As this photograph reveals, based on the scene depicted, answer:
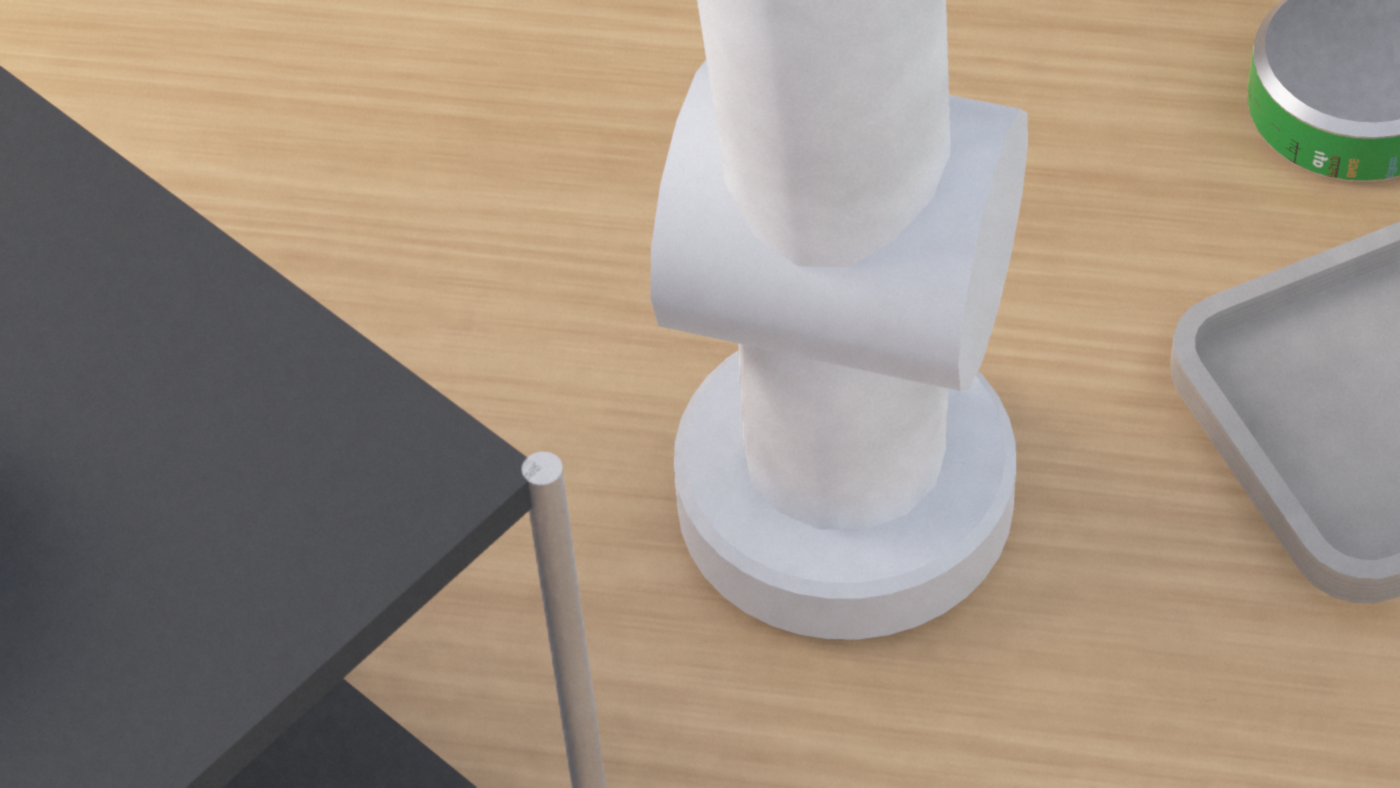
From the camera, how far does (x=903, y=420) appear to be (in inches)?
41.60

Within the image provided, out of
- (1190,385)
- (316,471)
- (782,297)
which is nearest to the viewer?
(316,471)

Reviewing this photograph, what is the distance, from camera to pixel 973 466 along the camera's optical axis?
1.115 metres

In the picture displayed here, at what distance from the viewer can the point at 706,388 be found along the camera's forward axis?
1.141 meters

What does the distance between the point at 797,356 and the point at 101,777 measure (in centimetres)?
31.6

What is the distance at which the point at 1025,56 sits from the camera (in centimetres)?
127.8

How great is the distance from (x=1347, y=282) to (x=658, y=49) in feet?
0.984

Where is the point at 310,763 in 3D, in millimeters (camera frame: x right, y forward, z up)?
(-135, 1079, -128)

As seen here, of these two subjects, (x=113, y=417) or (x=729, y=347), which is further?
(x=729, y=347)

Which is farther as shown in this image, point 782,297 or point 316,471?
point 782,297

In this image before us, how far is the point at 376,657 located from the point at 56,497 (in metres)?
0.286

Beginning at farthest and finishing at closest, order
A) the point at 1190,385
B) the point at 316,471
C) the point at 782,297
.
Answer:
the point at 1190,385 > the point at 782,297 > the point at 316,471

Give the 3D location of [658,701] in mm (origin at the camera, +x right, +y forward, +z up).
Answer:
(-15, 1103, -109)

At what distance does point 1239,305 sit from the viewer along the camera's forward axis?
1.178 meters

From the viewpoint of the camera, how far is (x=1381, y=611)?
111.2 centimetres

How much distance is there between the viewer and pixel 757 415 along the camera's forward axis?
1.074m

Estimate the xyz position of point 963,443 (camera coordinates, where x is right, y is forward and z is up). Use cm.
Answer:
(9.5, 112.1, -1.8)

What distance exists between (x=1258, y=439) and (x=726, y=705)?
0.742ft

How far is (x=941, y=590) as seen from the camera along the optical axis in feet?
3.614

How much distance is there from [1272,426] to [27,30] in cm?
54.7

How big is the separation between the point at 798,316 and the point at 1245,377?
0.835ft

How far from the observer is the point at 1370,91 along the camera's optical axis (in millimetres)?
1213

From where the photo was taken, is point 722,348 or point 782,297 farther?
point 722,348
